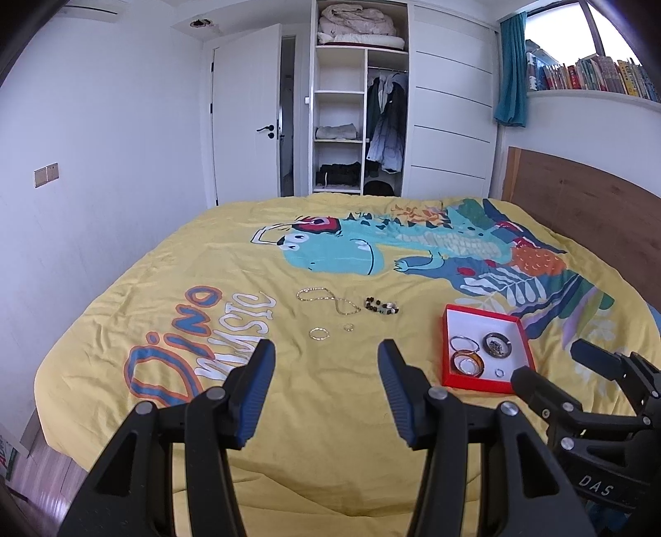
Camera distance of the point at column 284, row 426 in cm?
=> It's roughly 32.5 centimetres from the lens.
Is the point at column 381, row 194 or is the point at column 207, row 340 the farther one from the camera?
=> The point at column 381, row 194 lies farther out.
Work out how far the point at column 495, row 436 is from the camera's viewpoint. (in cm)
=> It's 5.9 centimetres away.
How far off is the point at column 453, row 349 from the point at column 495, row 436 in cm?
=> Around 45.1 centimetres.
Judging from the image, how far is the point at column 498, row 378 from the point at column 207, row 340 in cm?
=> About 58.7 centimetres apart.
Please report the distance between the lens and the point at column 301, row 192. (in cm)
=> The camera is 194.0 centimetres from the point at column 301, row 192.
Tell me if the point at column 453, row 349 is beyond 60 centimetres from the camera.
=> no
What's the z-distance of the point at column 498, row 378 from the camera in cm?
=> Somewhere near 38.8 centimetres.
